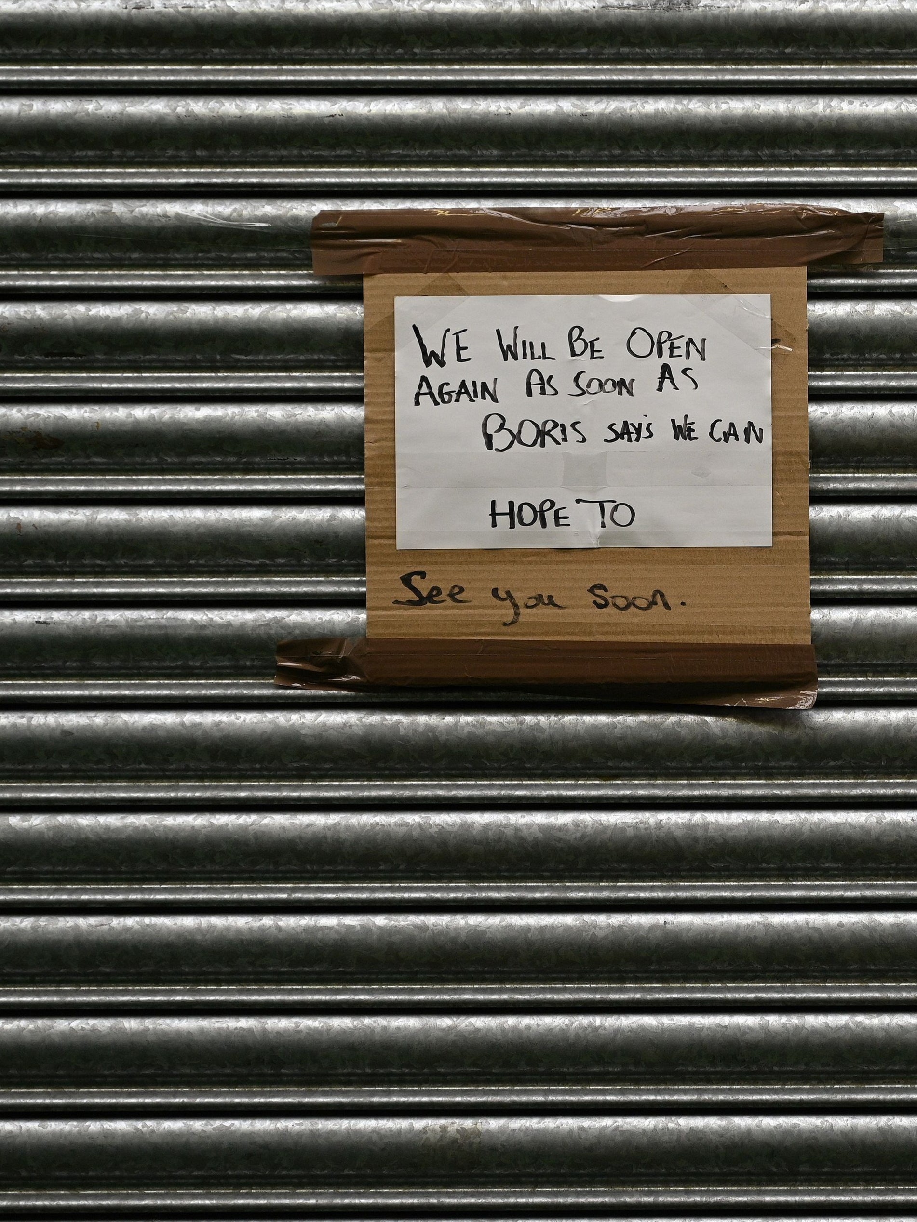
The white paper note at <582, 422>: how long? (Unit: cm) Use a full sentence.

In real life, the white paper note at <582, 422> is about 29.1 cm long.

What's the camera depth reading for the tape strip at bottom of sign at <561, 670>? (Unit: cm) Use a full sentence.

The depth of the tape strip at bottom of sign at <561, 670> is 76.0 cm.

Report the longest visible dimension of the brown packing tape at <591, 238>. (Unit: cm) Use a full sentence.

The maximum extent of the brown packing tape at <591, 238> is roughly 44.3 cm.

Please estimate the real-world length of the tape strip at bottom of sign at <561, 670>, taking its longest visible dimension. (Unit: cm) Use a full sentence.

The maximum extent of the tape strip at bottom of sign at <561, 670> is roughly 41.7 cm.

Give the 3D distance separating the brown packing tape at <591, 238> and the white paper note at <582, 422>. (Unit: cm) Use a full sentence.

Taking depth into account, the brown packing tape at <591, 238> and the white paper note at <582, 422> are 14.3 cm apart.

